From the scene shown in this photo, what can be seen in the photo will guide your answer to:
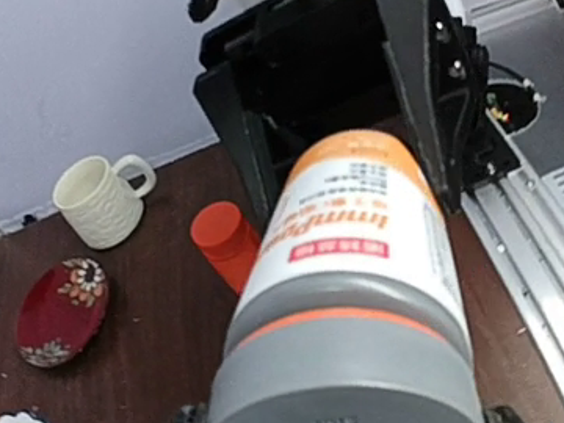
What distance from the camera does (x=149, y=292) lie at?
0.61 m

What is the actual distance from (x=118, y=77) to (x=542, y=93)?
0.57 m

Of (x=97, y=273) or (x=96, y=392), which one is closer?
(x=96, y=392)

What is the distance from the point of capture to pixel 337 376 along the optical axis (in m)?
0.07

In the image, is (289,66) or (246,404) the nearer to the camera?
(246,404)

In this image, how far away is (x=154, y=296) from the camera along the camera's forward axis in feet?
1.99

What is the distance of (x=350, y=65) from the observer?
0.20m

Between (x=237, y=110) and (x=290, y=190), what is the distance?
61 millimetres

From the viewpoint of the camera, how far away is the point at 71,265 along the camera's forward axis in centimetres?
67.2

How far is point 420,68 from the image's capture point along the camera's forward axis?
0.15 m

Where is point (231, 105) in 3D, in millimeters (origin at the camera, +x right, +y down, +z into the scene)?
(-19, -38, 190)

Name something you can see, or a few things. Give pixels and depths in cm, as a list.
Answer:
- red patterned plate (63, 310): 63.8 cm
- cream mug (107, 201): 64.6 cm

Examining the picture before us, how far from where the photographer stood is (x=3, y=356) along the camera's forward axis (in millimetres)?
636

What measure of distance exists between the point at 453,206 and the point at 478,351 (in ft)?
1.06

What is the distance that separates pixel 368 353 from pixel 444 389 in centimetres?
1.3

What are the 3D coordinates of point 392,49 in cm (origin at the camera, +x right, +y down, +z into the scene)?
(3.5, -5.2, 16.0)

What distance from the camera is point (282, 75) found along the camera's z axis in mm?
207

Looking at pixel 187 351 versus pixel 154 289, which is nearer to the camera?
pixel 187 351
